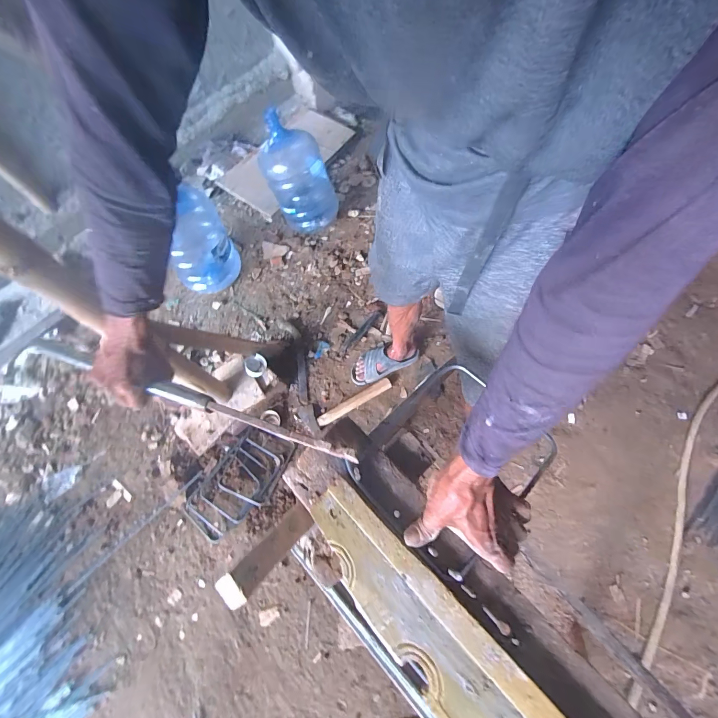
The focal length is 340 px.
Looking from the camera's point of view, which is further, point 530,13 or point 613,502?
point 613,502

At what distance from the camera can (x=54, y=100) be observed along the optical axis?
4.489 ft

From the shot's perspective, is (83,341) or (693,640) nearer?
(693,640)

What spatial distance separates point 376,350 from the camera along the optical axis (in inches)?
54.07

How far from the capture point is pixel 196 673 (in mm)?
952

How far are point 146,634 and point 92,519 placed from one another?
0.440m

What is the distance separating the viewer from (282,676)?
930 mm

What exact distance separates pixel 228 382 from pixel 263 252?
2.669 ft

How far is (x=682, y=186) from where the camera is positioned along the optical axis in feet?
0.601

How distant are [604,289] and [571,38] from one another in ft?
0.467

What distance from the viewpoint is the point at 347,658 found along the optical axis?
948 mm

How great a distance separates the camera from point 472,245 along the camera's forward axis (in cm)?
49.8

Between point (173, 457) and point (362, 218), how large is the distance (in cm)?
146.8

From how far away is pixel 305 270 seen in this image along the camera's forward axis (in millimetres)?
1677

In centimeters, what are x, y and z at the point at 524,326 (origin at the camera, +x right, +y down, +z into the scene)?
(14.3, -2.8, 29.5)

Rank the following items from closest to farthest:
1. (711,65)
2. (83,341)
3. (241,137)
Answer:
(711,65) → (83,341) → (241,137)

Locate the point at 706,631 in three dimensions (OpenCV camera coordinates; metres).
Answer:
(1.015, 0.794, 0.994)

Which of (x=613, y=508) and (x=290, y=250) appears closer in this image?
(x=613, y=508)

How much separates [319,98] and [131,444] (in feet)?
7.774

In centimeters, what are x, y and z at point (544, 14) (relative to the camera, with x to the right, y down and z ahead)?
(9.1, -16.9, 16.8)

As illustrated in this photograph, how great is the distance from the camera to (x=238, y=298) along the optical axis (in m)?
1.589

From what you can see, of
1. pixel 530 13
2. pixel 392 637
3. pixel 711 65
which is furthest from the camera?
pixel 392 637

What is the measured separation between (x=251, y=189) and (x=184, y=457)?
55.81 inches
